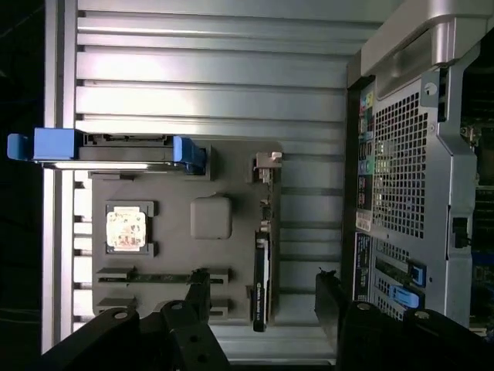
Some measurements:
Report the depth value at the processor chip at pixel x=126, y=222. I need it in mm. 334 mm
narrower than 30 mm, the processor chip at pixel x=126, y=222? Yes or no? no
